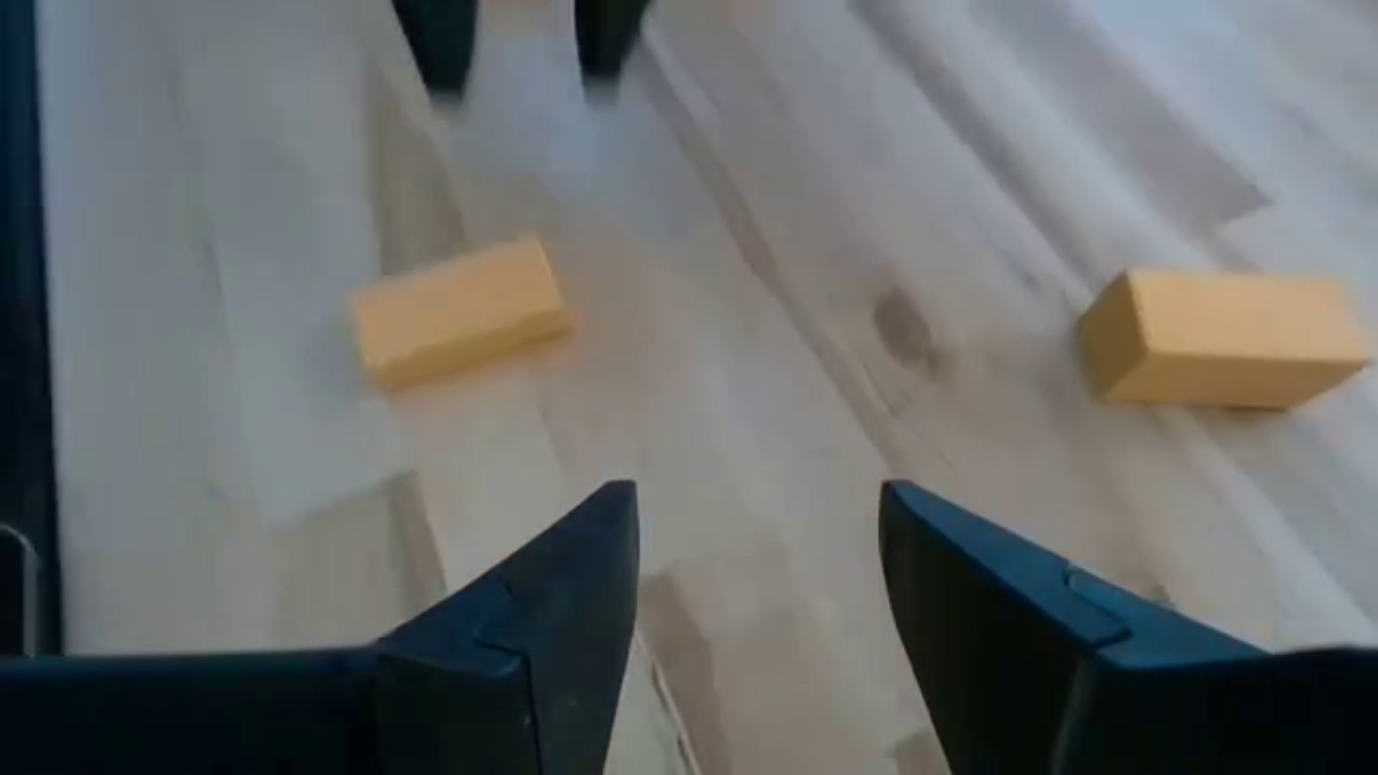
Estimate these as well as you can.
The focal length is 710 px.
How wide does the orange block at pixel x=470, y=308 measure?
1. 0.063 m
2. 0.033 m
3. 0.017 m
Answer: 2
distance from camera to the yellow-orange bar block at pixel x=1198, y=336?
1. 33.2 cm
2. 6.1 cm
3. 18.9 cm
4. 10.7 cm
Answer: 3
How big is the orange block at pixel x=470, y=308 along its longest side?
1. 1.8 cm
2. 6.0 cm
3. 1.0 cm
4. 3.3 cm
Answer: 2
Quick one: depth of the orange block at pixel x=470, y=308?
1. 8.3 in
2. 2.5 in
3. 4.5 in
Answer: 1
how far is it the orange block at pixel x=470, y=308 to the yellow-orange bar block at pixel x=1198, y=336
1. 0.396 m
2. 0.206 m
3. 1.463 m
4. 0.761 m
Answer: 2
